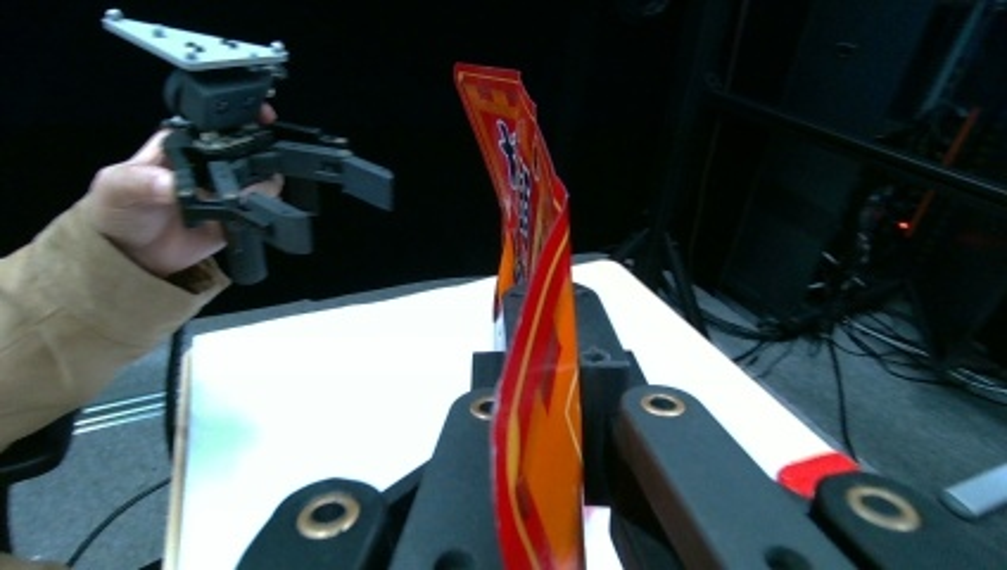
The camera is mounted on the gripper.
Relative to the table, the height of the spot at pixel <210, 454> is 0.0 inches.
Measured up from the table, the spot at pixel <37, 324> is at 5.9 inches.
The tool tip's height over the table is 12.9 inches.
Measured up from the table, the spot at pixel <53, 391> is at 3.6 inches.
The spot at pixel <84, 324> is 5.8 inches above the table.
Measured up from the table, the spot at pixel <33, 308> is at 6.3 inches.
